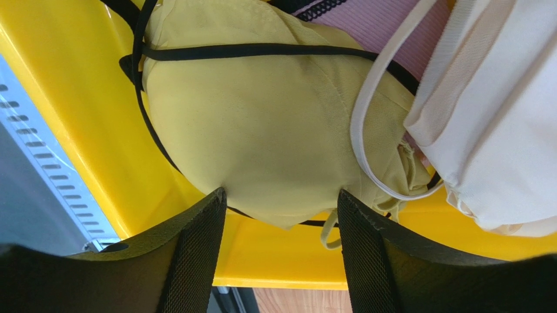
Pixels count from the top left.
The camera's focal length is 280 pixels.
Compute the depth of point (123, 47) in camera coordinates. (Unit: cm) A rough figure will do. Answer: 17
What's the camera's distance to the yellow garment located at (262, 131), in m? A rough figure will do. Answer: 0.13
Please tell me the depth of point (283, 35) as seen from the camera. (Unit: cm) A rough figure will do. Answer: 11
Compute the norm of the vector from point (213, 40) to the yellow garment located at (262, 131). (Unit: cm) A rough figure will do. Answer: 4
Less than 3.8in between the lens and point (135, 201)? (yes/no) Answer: no
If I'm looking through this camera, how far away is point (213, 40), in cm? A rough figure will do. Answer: 12
